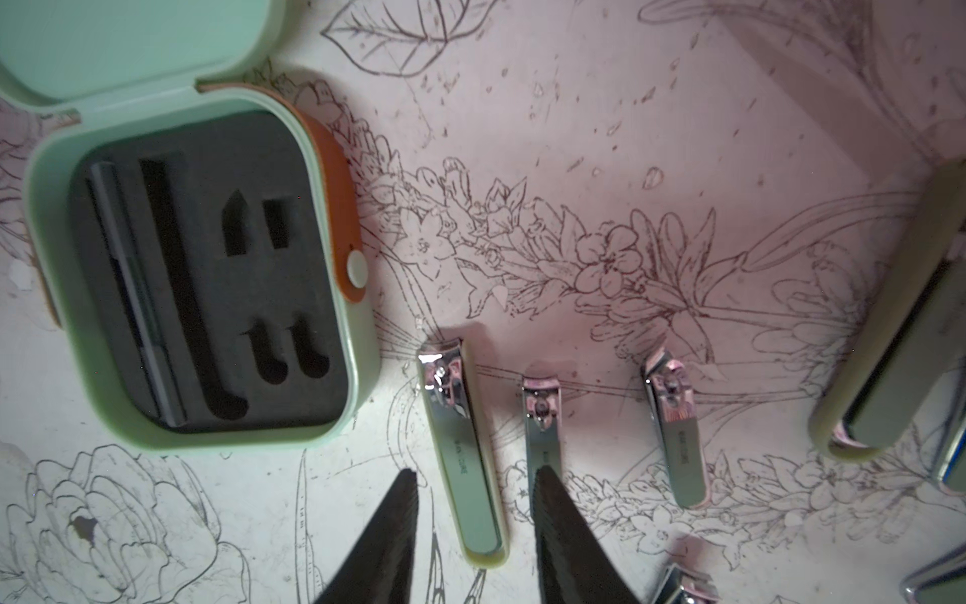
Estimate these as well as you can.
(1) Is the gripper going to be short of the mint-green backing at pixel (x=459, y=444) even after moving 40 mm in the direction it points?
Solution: no
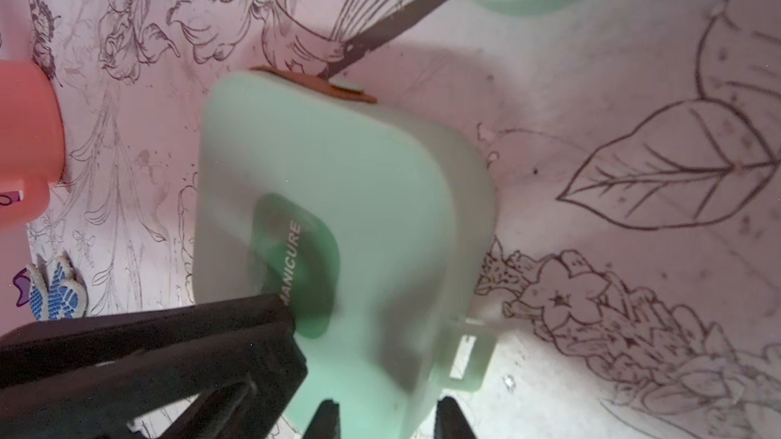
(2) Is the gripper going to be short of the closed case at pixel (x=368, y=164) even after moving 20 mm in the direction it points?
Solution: yes
